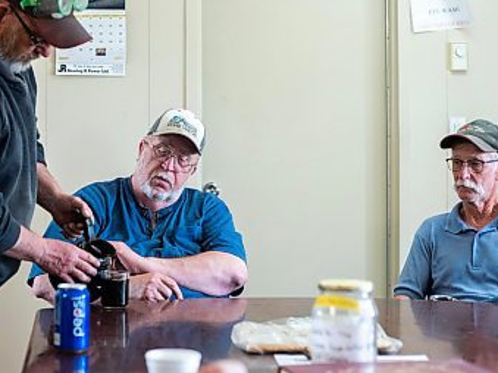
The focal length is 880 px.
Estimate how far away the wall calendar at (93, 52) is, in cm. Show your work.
Edges: (54, 51), (126, 51)
True size ≈ 27.9 cm
Size in the image = 126 - 54 = 72 px
Depth = focal length × true size / size in the image = 880 × 27.9 / 72 = 341.0 cm
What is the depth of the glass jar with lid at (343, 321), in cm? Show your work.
Edges: (343, 279), (343, 362)
True size ≈ 12.2 cm
Size in the image = 362 - 279 = 83 px
Depth = focal length × true size / size in the image = 880 × 12.2 / 83 = 129.3 cm
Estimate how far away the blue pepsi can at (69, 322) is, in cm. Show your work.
Edges: (72, 283), (70, 353)
True size ≈ 13.6 cm
Size in the image = √((72 - 70)² + (353 - 283)²) = 70 px
Depth = focal length × true size / size in the image = 880 × 13.6 / 70 = 171.0 cm
